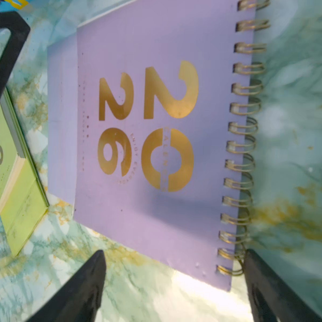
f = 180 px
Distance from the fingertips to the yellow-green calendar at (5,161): 0.29 m.
